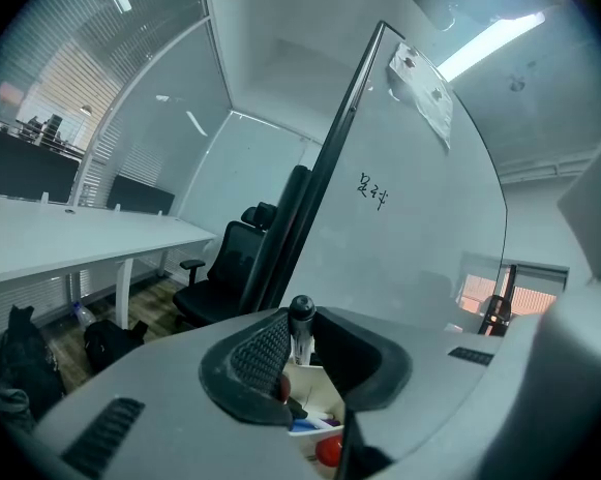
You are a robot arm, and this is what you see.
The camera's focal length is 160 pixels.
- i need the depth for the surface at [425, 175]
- That's 0.201 meters.
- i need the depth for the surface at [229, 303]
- That's 1.044 meters.
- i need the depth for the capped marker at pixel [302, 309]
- That's 0.095 meters.
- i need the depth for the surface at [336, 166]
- That's 0.158 meters.
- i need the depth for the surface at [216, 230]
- That's 1.666 meters.
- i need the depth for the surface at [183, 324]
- That's 1.111 meters.
